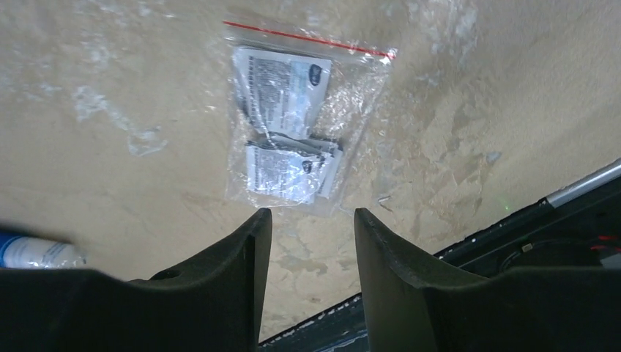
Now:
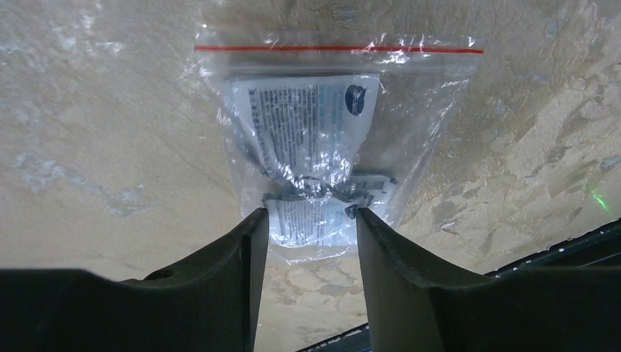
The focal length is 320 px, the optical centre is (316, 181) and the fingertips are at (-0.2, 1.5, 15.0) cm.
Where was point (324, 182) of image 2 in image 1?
[291, 139]
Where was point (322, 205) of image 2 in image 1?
[287, 157]
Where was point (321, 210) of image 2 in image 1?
[285, 162]
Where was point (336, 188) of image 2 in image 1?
[299, 144]
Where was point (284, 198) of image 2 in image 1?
[261, 146]
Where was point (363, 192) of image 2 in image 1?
[317, 152]
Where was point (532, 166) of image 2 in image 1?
[439, 152]
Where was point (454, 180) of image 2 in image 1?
[385, 156]
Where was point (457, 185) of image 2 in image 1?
[388, 161]
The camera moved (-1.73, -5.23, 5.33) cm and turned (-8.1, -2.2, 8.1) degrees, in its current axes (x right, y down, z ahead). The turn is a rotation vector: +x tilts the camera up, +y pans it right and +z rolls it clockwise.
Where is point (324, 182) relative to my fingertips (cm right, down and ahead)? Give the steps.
In image 1: (291, 139)
Lens distortion: small
Without the rotation = (291, 139) rotated by (8.1, 2.2, -8.1) degrees = (294, 95)
Parallax in y = 95 − 182 = -87 px
Pixels from centre = 95 − 181 = -86 px
Depth = (focal length × move down − pixels from centre × move ahead) / parallax = (320 × (-5.23) − (-86) × 5.33) / (-87) = (-1673.6 − (-458.38)) / (-87) = -1215.22 / (-87) = 14.0 cm
Right of the camera = (x − centre x) × depth / focal length = (324 − 316) × 14.0 / 320 = 0.3 cm
Down from the camera = (y − centre y) × depth / focal length = (182 − 181) × 14.0 / 320 = 0.0 cm
From the fingertips = (right, down, depth) − fingertips = (0.3, 0.0, 14.0) − (-0.2, 1.5, 15.0) = (0.5, -1.5, -1.0) cm
If I closed now, would that point be between the fingertips? maybe
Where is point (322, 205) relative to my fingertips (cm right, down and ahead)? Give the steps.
In image 1: (287, 157)
Lens distortion: small
Without the rotation = (287, 157) rotated by (8.1, 2.2, -8.1) degrees = (292, 115)
Parallax in y = 115 − 205 = -90 px
Pixels from centre = 115 − 181 = -66 px
Depth = (focal length × move down − pixels from centre × move ahead) / parallax = (320 × (-5.23) − (-66) × 5.33) / (-90) = (-1673.6 − (-351.78)) / (-90) = -1321.82 / (-90) = 14.7 cm
Right of the camera = (x − centre x) × depth / focal length = (322 − 316) × 14.7 / 320 = 0.3 cm
Down from the camera = (y − centre y) × depth / focal length = (205 − 181) × 14.7 / 320 = 1.1 cm
From the fingertips = (right, down, depth) − fingertips = (0.3, 1.1, 14.7) − (-0.2, 1.5, 15.0) = (0.5, -0.4, -0.3) cm
If I closed now, would that point be between the fingertips? yes
